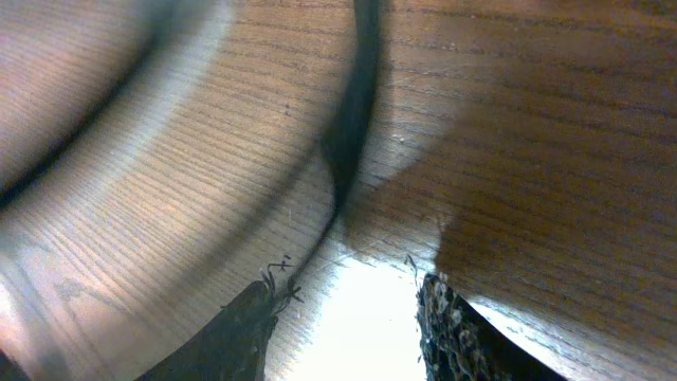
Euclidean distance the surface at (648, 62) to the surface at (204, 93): 13.2 centimeters
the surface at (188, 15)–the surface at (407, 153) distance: 10.0 centimeters
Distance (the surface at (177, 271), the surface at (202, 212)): 4.2 centimeters
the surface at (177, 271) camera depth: 17.0 centimeters
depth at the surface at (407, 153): 9.8 centimeters
